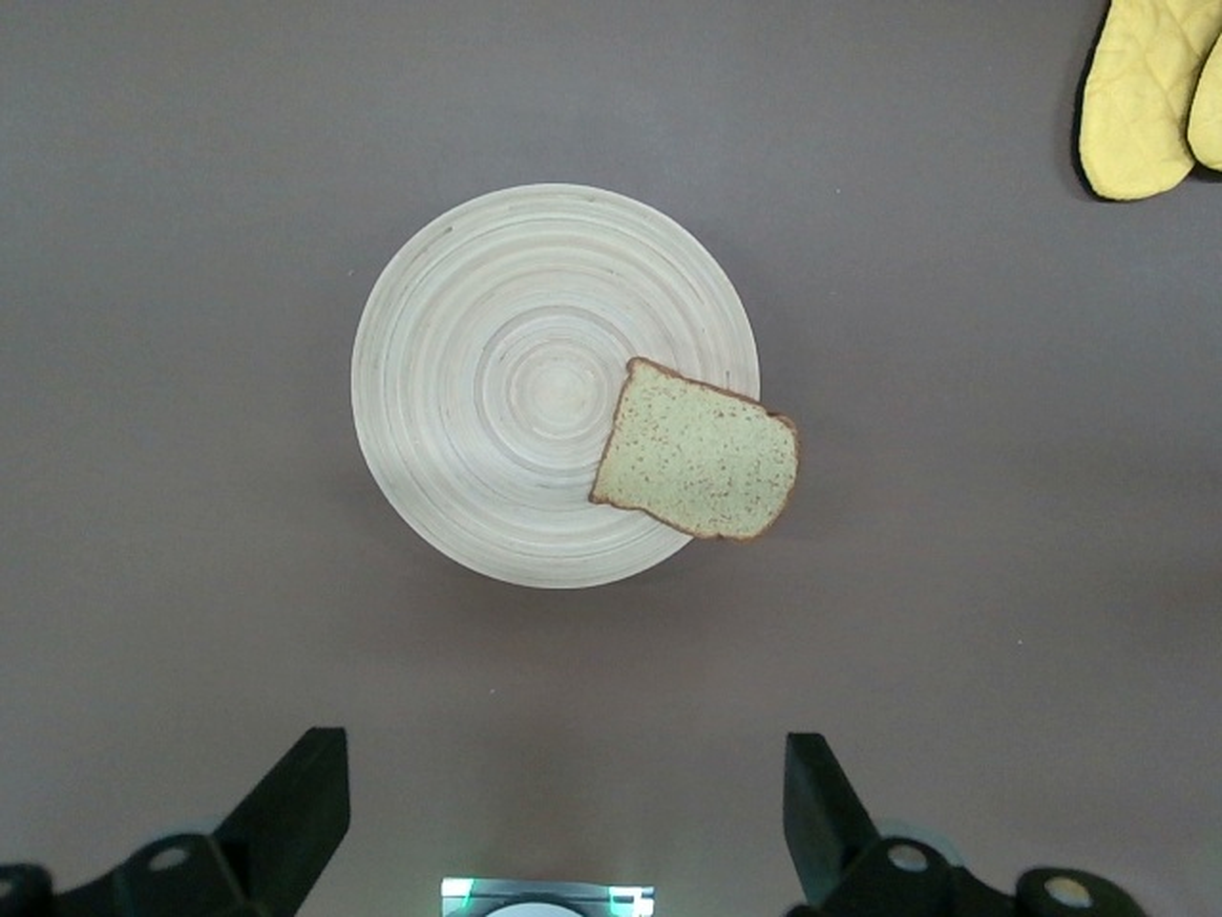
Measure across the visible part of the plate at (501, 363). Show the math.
Real size ≈ 30.2 cm
Edges: (459, 562), (632, 202)
Size in pixels = sqrt((632 - 459)^2 + (562 - 202)^2) = 399 px
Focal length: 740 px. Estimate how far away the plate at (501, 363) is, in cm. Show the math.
Depth = focal length * real size / size in pixels = 740 * 30.2 / 399 = 56.0 cm
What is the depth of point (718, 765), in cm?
66.7
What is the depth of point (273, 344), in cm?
57.6
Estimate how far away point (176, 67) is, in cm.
52.8
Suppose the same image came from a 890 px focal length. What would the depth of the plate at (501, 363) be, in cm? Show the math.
Depth = focal length * real size / size in pixels = 890 * 30.2 / 399 = 67.4 cm
